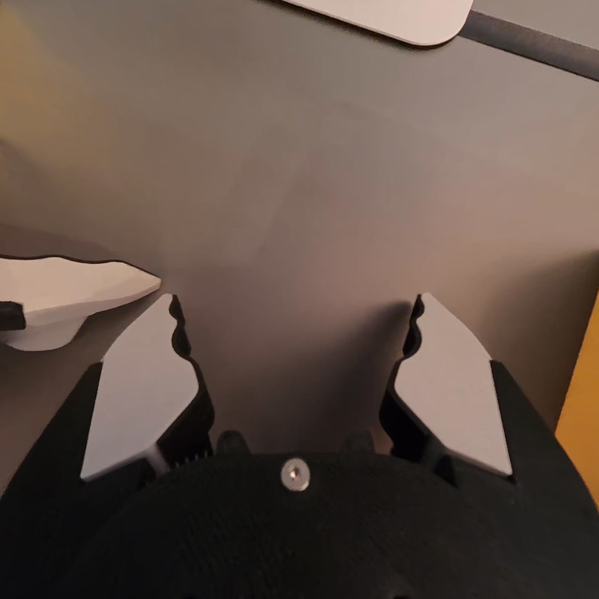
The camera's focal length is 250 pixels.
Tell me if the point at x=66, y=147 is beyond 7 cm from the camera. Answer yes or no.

yes

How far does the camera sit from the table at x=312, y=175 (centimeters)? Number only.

15.6

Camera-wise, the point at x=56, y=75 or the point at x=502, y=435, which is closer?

point at x=502, y=435

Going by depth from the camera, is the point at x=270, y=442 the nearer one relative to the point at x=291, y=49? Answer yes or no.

yes

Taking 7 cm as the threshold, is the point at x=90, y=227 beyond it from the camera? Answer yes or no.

yes

